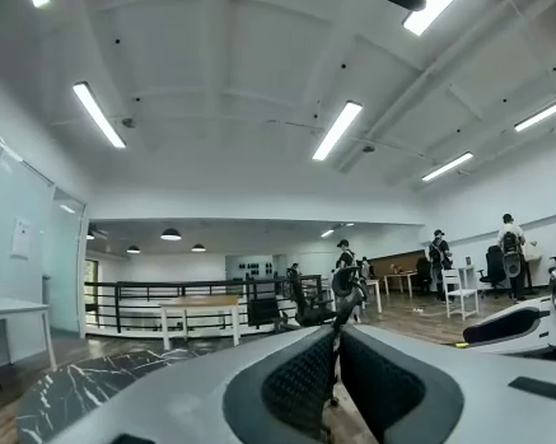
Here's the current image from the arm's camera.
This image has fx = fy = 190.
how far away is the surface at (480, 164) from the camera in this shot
Maybe 2.761 m.
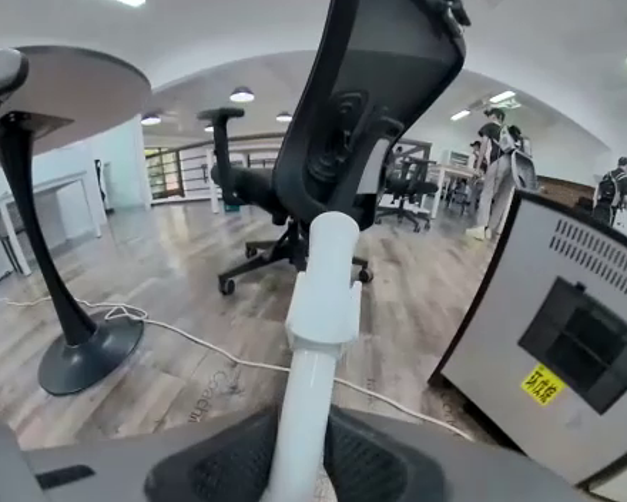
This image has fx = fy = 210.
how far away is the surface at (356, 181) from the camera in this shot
Maybe 0.579 m.
